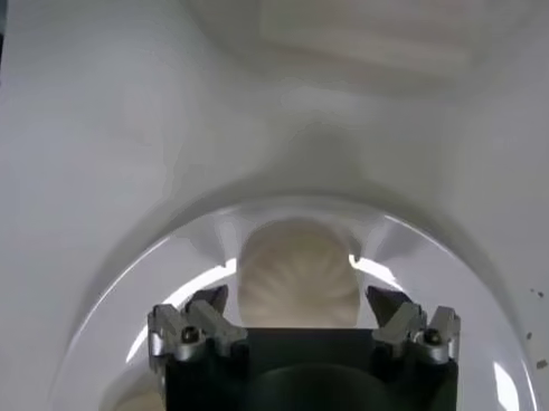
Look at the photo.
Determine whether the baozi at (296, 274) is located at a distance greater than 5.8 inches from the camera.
yes
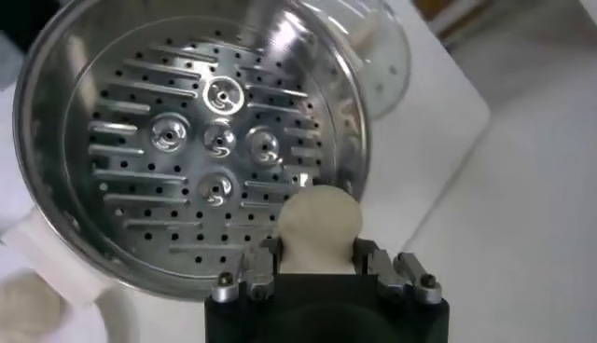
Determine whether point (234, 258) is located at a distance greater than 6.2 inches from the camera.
yes
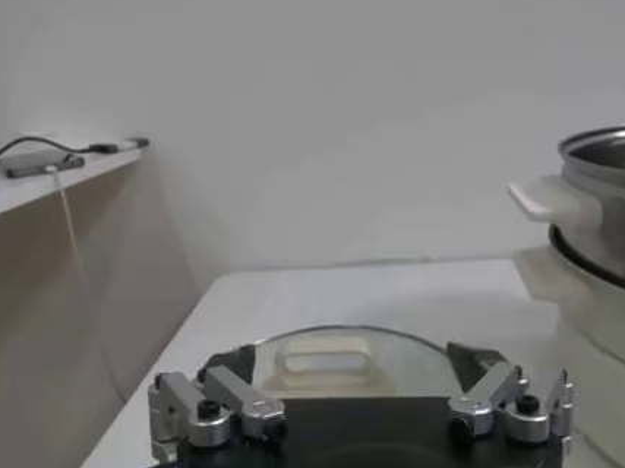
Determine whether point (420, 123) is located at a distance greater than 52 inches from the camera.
no
